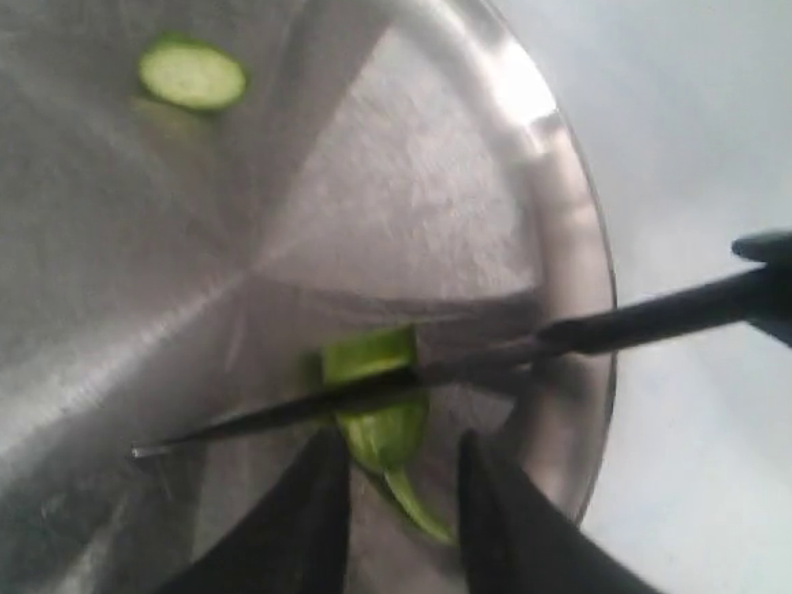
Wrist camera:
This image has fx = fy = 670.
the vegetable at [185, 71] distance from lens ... 17.2 cm
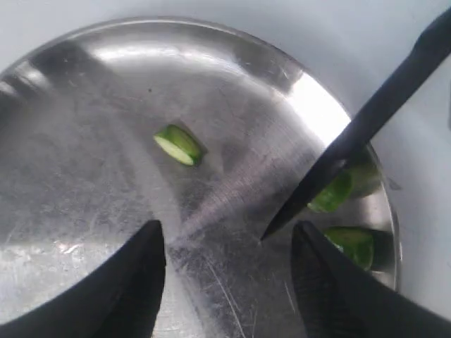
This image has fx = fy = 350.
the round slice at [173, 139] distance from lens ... 18.2 cm
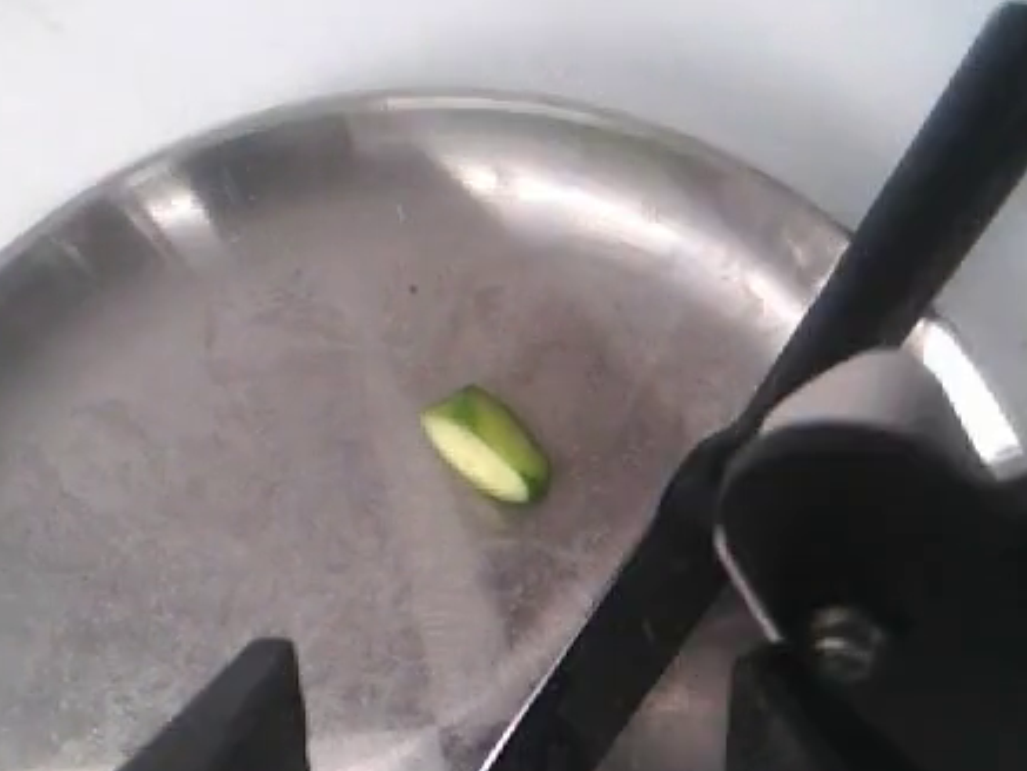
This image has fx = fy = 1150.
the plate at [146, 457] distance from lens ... 23.7 cm
